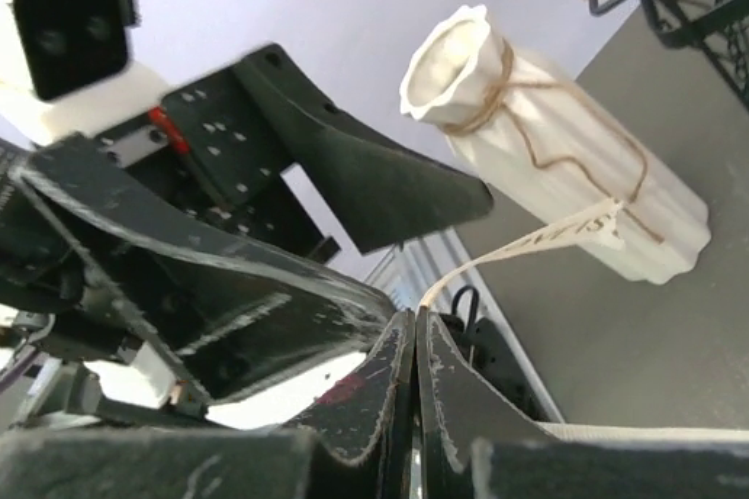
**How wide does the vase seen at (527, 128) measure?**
It's about 0.07 m across.

